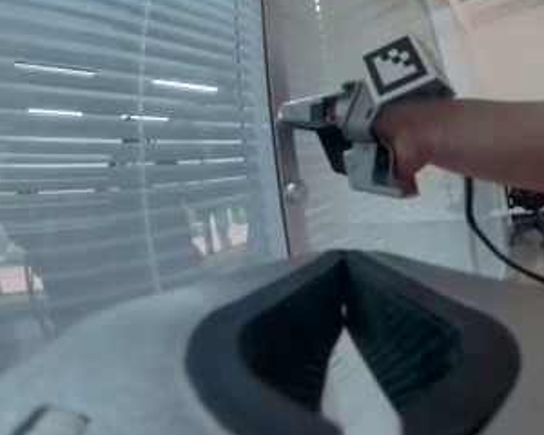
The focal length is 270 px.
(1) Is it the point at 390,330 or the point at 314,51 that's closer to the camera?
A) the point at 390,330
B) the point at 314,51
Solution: A) the point at 390,330
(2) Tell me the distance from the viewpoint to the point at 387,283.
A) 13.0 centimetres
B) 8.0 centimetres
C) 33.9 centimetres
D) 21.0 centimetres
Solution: B) 8.0 centimetres
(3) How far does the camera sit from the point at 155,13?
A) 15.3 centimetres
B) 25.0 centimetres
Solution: B) 25.0 centimetres
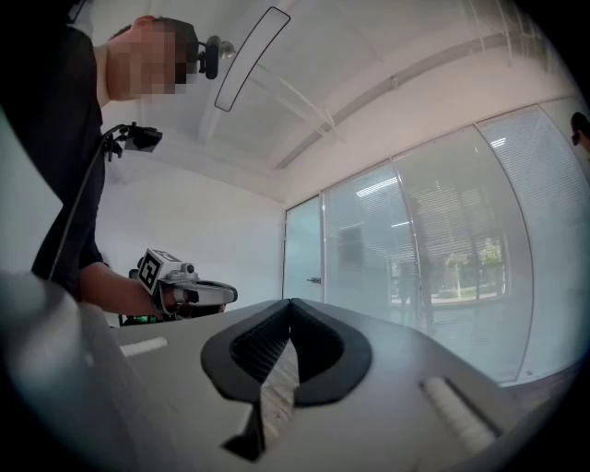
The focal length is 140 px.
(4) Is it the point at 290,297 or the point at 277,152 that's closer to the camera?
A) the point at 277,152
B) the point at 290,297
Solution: B) the point at 290,297
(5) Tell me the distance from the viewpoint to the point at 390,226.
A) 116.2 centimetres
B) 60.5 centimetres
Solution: A) 116.2 centimetres
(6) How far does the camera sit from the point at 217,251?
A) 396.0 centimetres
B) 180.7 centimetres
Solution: B) 180.7 centimetres
